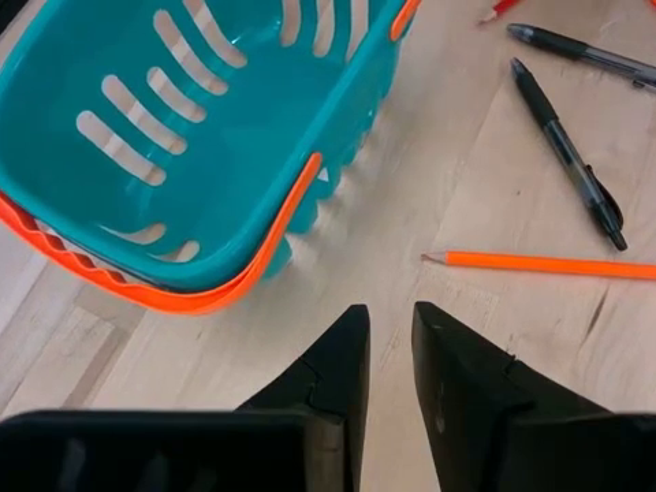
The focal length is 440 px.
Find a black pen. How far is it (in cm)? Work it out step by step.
Location: (602, 205)
Edges: (513, 70), (627, 244)
Apparent size = √((627 - 513)² + (244 - 70)²) = 208 px
Real size ≈ 13.1 cm
Depth = focal length × real size / apparent size = 440 × 13.1 / 208 = 27.7 cm
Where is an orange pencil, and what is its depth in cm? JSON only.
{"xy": [483, 260], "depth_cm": 25.5}
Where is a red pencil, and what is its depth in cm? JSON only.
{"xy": [487, 19], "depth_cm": 31.1}
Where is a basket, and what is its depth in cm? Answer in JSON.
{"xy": [164, 114], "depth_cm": 29.6}
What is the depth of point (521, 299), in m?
0.25
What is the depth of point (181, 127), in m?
0.30
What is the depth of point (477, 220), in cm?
26.6
